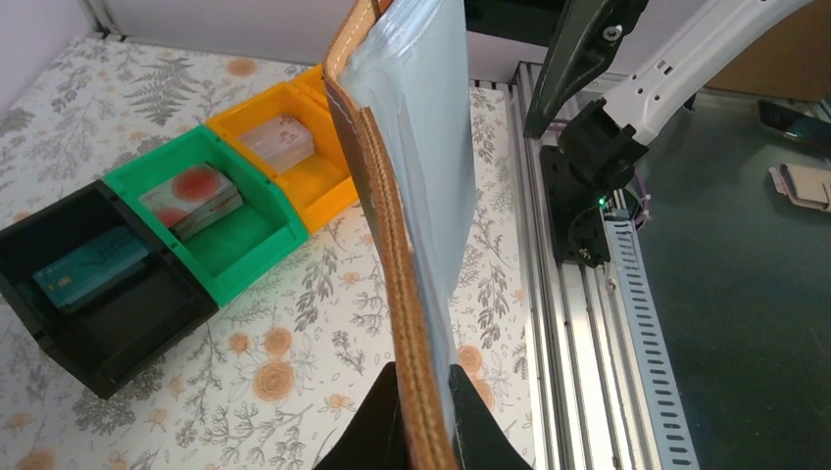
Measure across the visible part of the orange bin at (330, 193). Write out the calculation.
Physical size ≈ 18.2 cm
Edges: (248, 99), (349, 204)
Size in the image = √((349 - 248)² + (204 - 99)²) = 146 px
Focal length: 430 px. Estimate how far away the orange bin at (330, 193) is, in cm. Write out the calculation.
Distance = focal length × physical size / size in the image = 430 × 18.2 / 146 = 53.6 cm
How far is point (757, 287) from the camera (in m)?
0.54
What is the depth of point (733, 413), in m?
0.45
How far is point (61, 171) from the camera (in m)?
0.53
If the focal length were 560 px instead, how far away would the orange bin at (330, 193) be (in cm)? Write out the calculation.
Distance = focal length × physical size / size in the image = 560 × 18.2 / 146 = 69.8 cm
